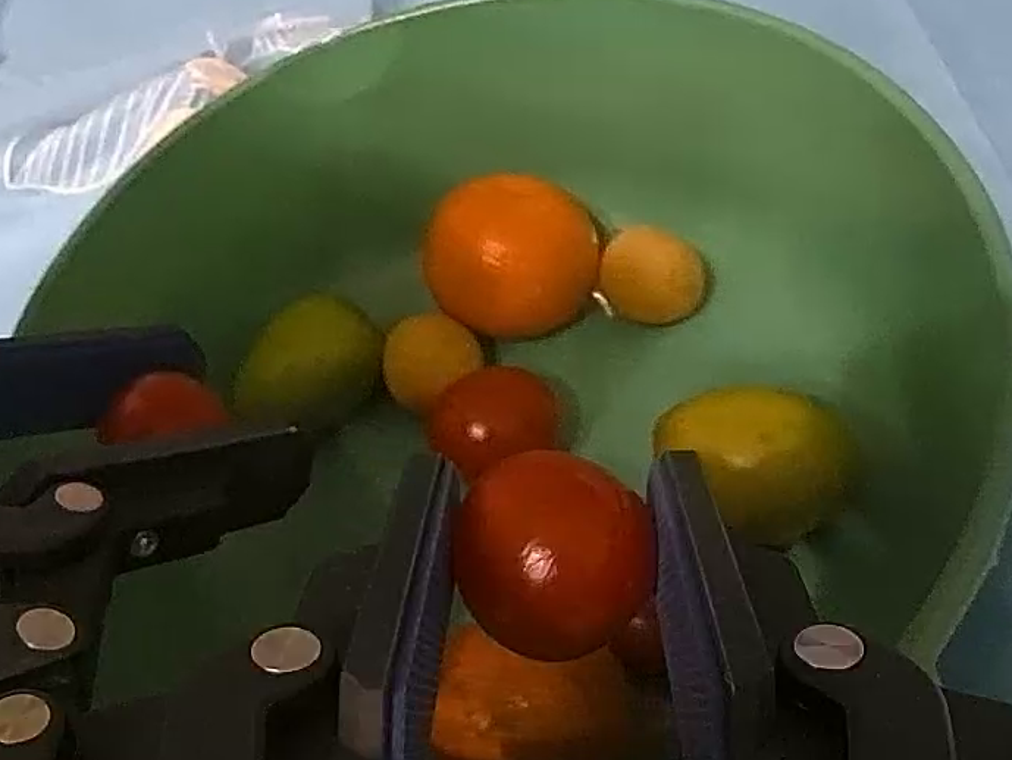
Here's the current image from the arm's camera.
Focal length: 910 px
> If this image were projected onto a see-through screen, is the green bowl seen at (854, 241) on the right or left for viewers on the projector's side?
Right
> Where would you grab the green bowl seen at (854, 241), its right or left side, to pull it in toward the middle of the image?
Left
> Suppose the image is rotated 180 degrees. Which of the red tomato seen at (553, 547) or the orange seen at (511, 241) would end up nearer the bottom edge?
The orange
